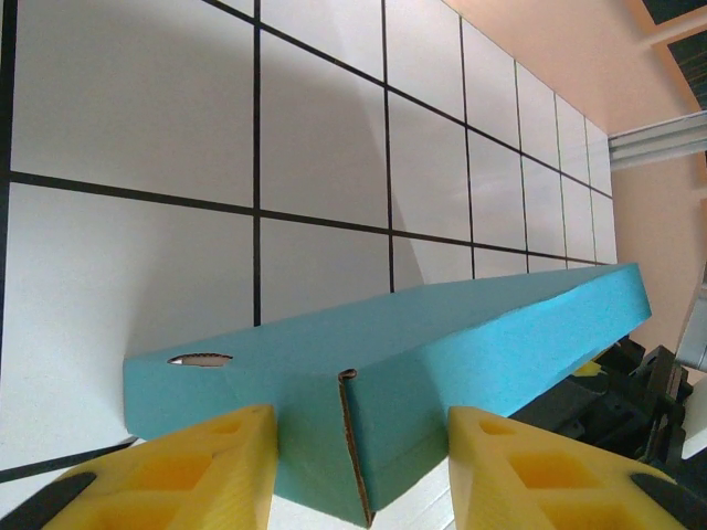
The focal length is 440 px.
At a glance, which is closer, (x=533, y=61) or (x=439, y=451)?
(x=439, y=451)

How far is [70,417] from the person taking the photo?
0.156 metres

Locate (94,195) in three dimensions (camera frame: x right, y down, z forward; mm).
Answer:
(-99, -28, 167)

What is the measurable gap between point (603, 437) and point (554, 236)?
0.298 m

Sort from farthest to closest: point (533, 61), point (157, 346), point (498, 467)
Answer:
point (533, 61)
point (157, 346)
point (498, 467)

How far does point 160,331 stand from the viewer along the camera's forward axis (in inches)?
7.11

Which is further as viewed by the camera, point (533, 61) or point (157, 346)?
point (533, 61)

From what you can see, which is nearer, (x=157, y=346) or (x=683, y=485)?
(x=157, y=346)

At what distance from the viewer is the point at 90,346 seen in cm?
16.2

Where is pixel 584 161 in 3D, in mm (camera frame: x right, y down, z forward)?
(303, -137, 563)

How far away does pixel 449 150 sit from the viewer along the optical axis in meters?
0.342

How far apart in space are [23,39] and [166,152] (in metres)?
0.059

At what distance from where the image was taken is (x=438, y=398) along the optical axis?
0.099 m

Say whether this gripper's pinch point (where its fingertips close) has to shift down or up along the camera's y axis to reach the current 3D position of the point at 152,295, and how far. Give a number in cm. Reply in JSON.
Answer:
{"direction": "up", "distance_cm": 2.3}

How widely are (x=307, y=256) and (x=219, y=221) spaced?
2.09 inches

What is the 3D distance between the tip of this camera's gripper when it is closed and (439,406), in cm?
1.9

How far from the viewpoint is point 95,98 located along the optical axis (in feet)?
0.558

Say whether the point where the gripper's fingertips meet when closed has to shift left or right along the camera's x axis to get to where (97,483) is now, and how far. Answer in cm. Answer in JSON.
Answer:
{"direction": "left", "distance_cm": 3.7}

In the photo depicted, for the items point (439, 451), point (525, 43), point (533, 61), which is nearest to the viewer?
point (439, 451)

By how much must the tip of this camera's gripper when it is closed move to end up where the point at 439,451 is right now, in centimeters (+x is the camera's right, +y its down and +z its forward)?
(1.8, 0.6, 0.2)

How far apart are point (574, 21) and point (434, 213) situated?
0.232 m

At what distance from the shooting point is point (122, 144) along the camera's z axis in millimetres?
176

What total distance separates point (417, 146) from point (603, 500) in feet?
0.927

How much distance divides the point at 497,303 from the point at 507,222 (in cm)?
27.3

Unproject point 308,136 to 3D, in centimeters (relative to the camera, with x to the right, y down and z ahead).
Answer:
(-2.4, -7.3, 24.4)

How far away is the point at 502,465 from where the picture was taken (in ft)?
0.216

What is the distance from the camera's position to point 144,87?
18.3cm
